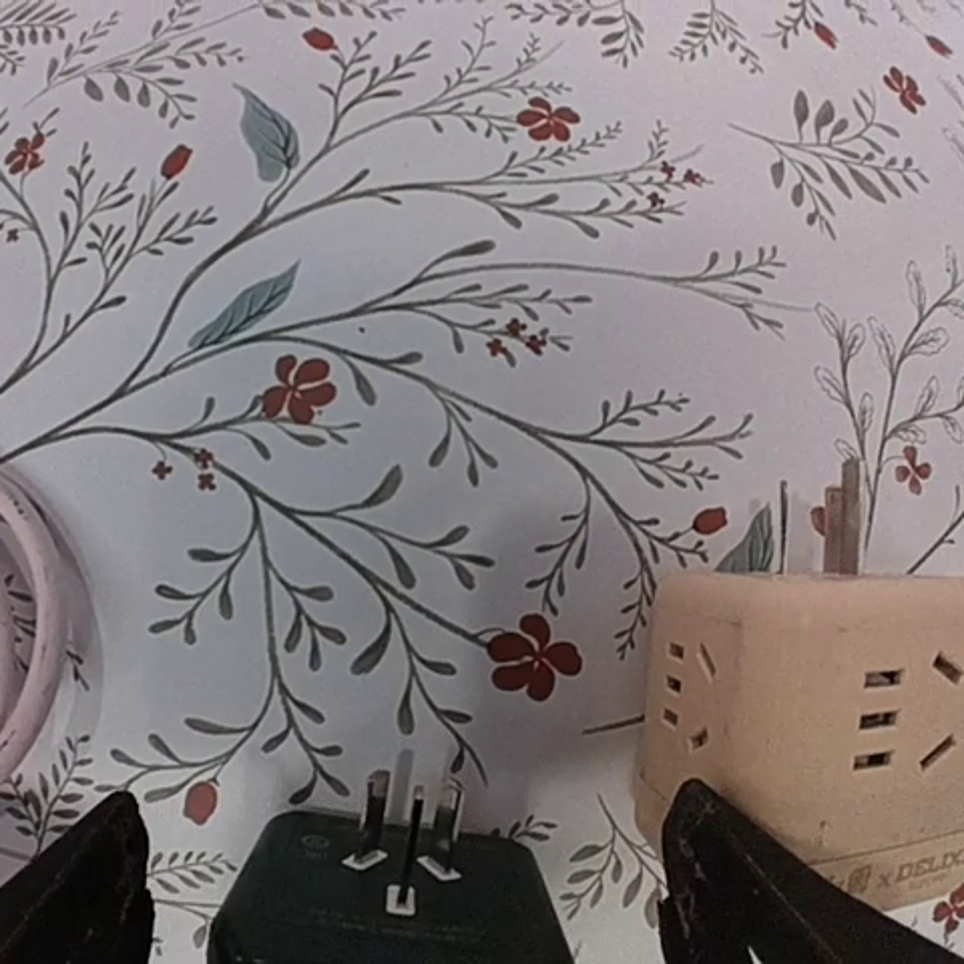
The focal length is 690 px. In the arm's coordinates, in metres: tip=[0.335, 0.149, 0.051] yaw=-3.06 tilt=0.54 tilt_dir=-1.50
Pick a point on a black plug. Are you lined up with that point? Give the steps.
Black plug: at (394, 900)
Where the gripper would land: (403, 753)
Error right in the picture ≈ -0.002 m
Error up in the picture ≈ -0.018 m
Picture right, in the arm's axes = (cos(yaw), sin(yaw)) = (cos(-3.06), sin(-3.06)) = (-0.997, -0.082)
Picture up, in the arm's axes = (-sin(yaw), cos(yaw)) = (0.082, -0.997)
Move = error right · picture right + error up · picture up = -0.002 · (-0.997, -0.082) + (-0.018) · (0.082, -0.997) = (0.001, 0.018) m
Target = tip + move = (0.335, 0.149) + (0.001, 0.018) = (0.336, 0.167) m
Length of the move = √(0.001² + 0.018²) = 0.018 m
Lined up (within 0.02 m)? 0.018 < 0.02, so yes
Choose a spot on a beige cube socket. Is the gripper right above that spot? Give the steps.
Beige cube socket: at (826, 703)
Where the gripper would land: (403, 753)
Error right in the picture ≈ 0.061 m
Error up in the picture ≈ 0.018 m
Picture right, in the arm's axes = (cos(yaw), sin(yaw)) = (cos(-3.06), sin(-3.06)) = (-0.997, -0.082)
Picture up, in the arm's axes = (-sin(yaw), cos(yaw)) = (0.082, -0.997)
Move = error right · picture right + error up · picture up = 0.061 · (-0.997, -0.082) + 0.018 · (0.082, -0.997) = (-0.059, -0.023) m
Target = tip + move = (0.335, 0.149) + (-0.059, -0.023) = (0.276, 0.126) m
Length of the move = √((-0.059)² + (-0.023)²) = 0.063 m
Lined up (within 0.02 m)? 0.063 ≥ 0.02, so no
